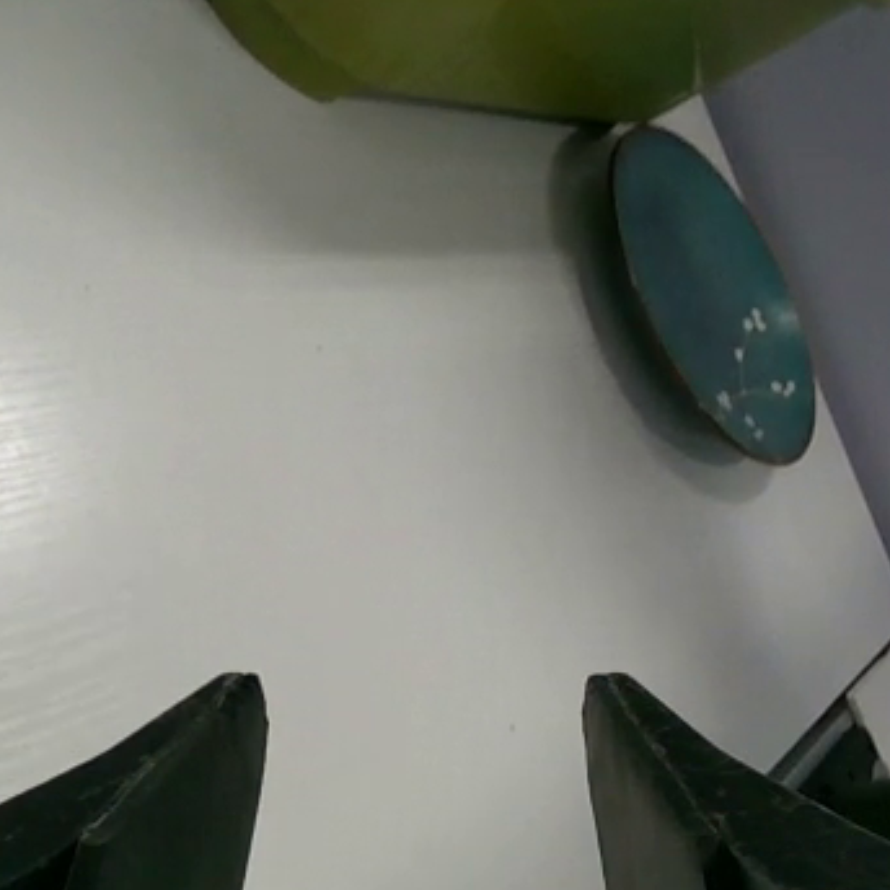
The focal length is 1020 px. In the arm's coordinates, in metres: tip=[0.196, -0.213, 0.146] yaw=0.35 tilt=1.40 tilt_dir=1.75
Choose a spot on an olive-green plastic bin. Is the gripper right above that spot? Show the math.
Olive-green plastic bin: pixel (604, 34)
Spot straight below the gripper: (11, 832)
Offset right in the picture ≈ 0.155 m
Offset up in the picture ≈ 0.348 m
Picture right, in the arm's axes = (cos(yaw), sin(yaw)) = (cos(0.35), sin(0.35)) = (0.939, 0.343)
Picture up, in the arm's axes = (-sin(yaw), cos(yaw)) = (-0.343, 0.939)
Move = offset right × picture right + offset up × picture up = 0.155 × (0.939, 0.343) + 0.348 × (-0.343, 0.939) = (0.026, 0.380) m
Target = tip + move = (0.196, -0.213) + (0.026, 0.380) = (0.222, 0.167) m
Distance to move = √(0.026² + 0.380²) = 0.381 m
Lined up (within 0.02 m)? 0.381 ≥ 0.02, so no
